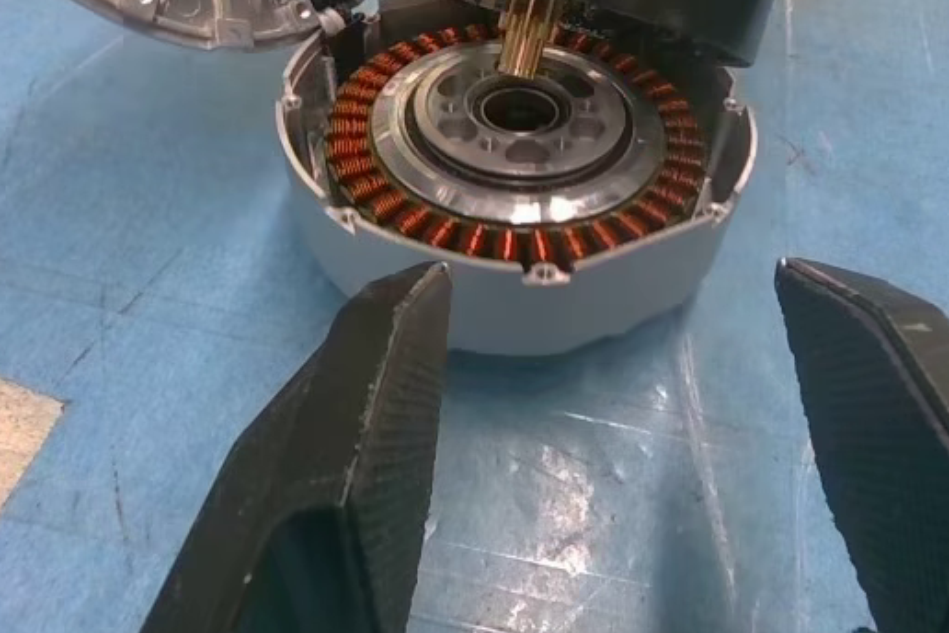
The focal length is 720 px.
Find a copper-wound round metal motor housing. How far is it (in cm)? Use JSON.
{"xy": [574, 195], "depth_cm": 13.7}
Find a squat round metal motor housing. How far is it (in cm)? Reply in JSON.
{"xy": [517, 308], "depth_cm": 12.6}
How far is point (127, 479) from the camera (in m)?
0.123
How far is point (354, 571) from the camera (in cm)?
6.2
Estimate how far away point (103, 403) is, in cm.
13.0
